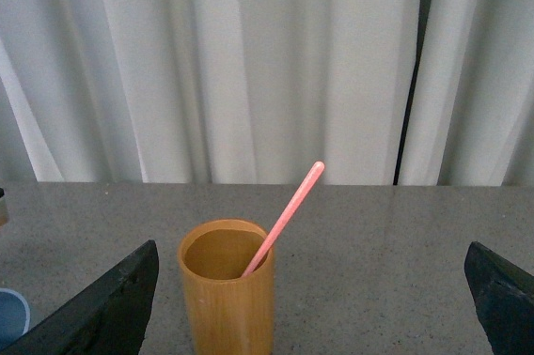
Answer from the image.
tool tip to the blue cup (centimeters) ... 34.8
